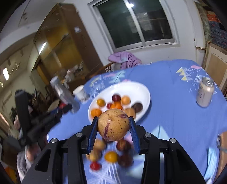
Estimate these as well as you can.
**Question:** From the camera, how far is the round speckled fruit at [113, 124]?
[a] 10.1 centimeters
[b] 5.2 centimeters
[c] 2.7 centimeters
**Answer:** a

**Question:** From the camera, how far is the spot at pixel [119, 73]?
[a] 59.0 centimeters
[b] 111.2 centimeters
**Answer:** a

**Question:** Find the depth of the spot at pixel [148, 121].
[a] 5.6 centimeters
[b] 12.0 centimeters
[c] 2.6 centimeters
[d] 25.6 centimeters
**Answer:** d

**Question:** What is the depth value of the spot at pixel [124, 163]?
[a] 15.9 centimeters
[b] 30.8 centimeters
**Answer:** a

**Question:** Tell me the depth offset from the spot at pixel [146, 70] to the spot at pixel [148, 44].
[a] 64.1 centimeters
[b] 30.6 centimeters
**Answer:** a

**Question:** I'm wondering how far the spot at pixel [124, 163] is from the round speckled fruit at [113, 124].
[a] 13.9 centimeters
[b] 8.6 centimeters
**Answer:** a

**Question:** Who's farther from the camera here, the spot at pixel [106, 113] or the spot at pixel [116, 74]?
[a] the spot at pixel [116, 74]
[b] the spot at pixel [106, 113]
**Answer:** a

